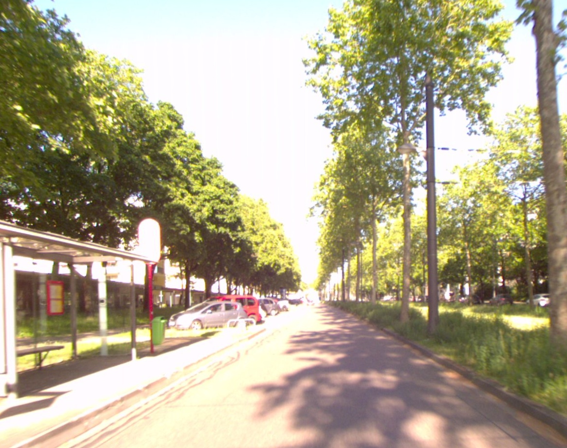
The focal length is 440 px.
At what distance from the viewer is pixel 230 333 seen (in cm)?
1839

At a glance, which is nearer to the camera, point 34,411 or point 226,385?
point 34,411

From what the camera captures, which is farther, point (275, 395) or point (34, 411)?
point (275, 395)

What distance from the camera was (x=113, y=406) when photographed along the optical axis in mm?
6575

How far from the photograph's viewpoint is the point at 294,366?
10689 mm

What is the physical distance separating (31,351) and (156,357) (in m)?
3.26

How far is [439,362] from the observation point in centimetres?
916

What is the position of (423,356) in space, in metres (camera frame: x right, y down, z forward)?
(3.59, 3.31, 10.53)

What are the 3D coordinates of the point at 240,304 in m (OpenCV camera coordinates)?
(-2.13, 4.19, 22.92)

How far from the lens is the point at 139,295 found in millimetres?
66013

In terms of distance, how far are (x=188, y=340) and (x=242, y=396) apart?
9550mm

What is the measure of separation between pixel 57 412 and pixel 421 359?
316 inches

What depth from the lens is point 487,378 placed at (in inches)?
273

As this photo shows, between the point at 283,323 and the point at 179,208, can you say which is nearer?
the point at 179,208

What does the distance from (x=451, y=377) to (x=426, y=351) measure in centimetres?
329

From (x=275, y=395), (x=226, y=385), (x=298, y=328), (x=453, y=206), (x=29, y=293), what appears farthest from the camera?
(x=453, y=206)

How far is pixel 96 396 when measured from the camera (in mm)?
7269

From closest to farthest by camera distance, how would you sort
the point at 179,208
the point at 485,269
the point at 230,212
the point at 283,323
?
the point at 179,208
the point at 283,323
the point at 230,212
the point at 485,269

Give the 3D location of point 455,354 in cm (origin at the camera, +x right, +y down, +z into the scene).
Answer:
(431, 319, 1031)

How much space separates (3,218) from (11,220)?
0.39 metres

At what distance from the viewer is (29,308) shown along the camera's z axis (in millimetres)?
9322

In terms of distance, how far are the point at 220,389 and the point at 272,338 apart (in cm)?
1064

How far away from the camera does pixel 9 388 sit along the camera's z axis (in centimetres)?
641
